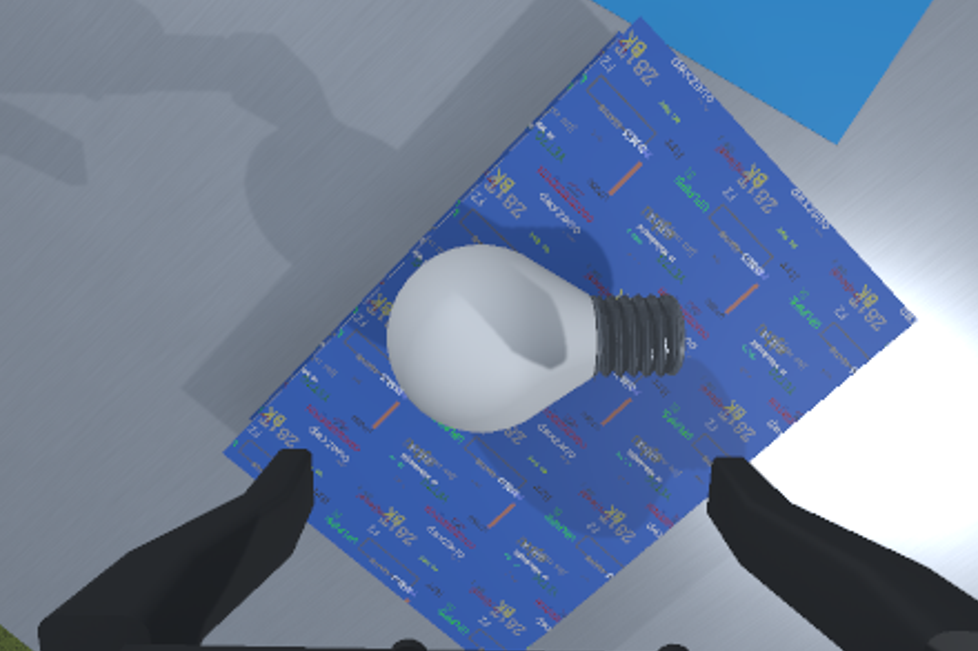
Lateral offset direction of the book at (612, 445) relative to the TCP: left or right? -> Right for the book at (612, 445).
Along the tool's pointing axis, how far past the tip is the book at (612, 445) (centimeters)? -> Close to 8.8cm.
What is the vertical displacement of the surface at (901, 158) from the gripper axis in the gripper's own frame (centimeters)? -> A correction of 6.6cm up.
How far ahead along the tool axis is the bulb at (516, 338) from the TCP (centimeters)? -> About 3.4cm along the axis.
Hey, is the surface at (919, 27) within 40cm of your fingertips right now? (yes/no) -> yes
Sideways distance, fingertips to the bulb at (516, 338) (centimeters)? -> Should be 0.3cm to the right.
